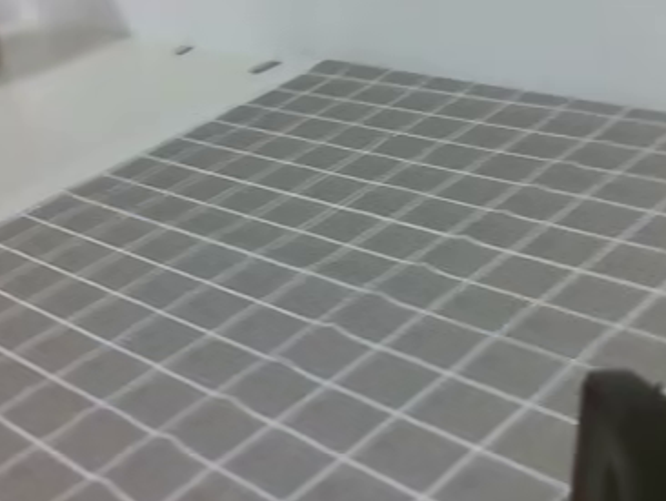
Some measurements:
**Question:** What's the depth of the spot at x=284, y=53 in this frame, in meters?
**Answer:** Looks like 1.079 meters.

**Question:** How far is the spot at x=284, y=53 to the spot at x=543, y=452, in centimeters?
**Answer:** Somewhere around 67.0 centimeters.

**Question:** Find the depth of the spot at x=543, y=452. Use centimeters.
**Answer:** About 48.7 centimeters.

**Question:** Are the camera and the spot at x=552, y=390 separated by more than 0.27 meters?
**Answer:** yes

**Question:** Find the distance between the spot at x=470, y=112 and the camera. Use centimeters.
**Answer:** It's about 85.7 centimeters away.

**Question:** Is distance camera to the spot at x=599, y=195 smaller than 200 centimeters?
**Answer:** yes

